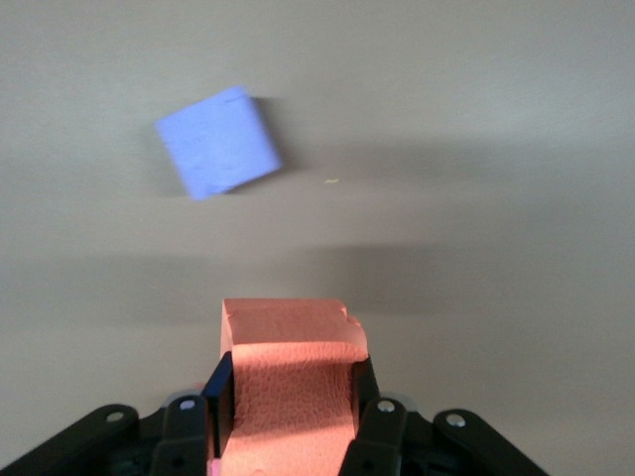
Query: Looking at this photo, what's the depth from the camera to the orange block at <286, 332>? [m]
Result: 0.147
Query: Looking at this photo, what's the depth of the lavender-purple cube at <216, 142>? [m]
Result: 0.252
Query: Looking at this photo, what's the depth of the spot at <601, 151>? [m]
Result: 0.329
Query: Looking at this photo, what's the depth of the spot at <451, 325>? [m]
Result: 0.365
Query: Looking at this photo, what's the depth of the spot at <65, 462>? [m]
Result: 0.090
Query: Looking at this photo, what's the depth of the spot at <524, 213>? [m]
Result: 0.340
